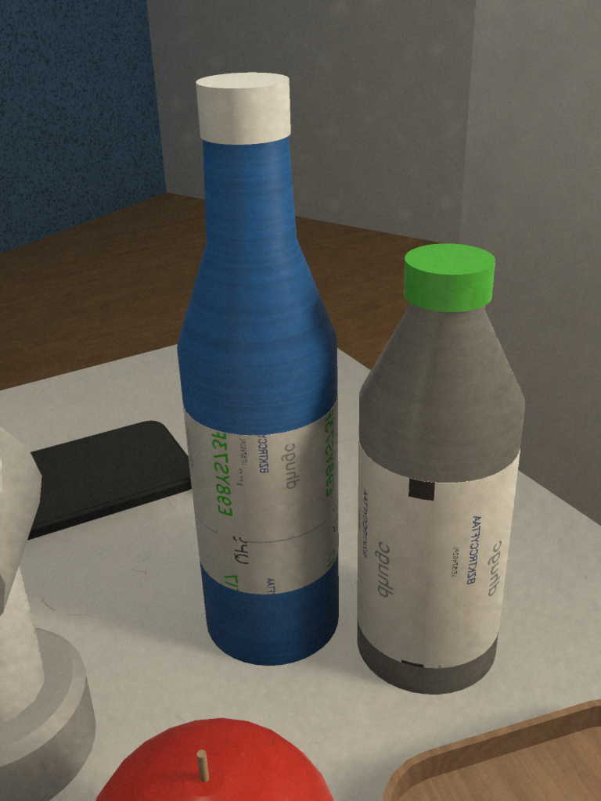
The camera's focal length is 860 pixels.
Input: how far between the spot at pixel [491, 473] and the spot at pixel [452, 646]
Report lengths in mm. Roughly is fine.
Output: Roughly 80 millimeters.
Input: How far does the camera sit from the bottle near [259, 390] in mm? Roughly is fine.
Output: Close to 299 millimeters.
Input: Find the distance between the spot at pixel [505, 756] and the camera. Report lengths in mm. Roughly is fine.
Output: 319 millimeters.
